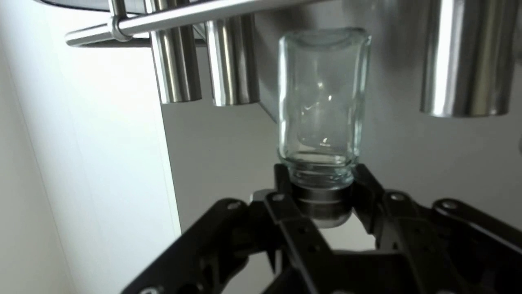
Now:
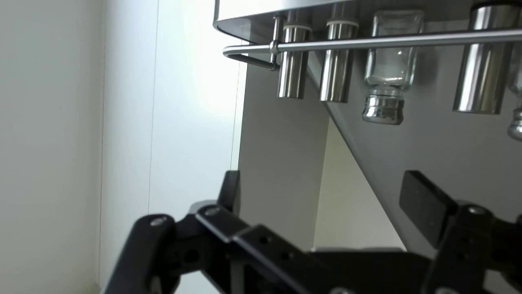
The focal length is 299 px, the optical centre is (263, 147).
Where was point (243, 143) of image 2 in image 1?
[172, 144]
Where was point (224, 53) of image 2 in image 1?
[70, 43]
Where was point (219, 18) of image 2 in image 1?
out of view
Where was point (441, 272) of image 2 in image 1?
on the gripper
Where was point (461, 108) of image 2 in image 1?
[435, 111]
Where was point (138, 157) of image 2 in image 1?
[71, 166]
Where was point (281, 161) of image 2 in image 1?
[231, 149]
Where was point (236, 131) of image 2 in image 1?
[160, 131]
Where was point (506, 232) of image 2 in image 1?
on the gripper
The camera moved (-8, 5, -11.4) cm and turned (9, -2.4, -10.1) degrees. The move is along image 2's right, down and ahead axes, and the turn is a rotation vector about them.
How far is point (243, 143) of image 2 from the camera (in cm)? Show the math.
Same point in image 1: (172, 144)
Lens distortion: small
With the camera's turn undone = (172, 144) rotated by (-9, 2.4, 10.1) degrees = (183, 176)
Shift in x = 183 - 243 = -60 px
Pixels from centre = 183 - 263 = -80 px
Depth = (focal length * move right - pixels from centre * move ahead) / shift = (299 * (-8) - (-80) * (-11.4)) / (-60) = (-2392 - 912) / (-60) = -3304 / (-60) = 55.1 cm
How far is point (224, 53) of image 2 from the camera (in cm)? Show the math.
Same point in image 1: (70, 43)
Lens distortion: small
With the camera's turn undone = (70, 43) rotated by (-9, 2.4, 10.1) degrees = (111, 67)
Shift in x = 111 - 224 = -113 px
Pixels from centre = 111 - 263 = -152 px
Depth = (focal length * move right - pixels from centre * move ahead) / shift = (299 * (-8) - (-152) * (-11.4)) / (-113) = (-2392 - 1732.8) / (-113) = -4124.8 / (-113) = 36.5 cm
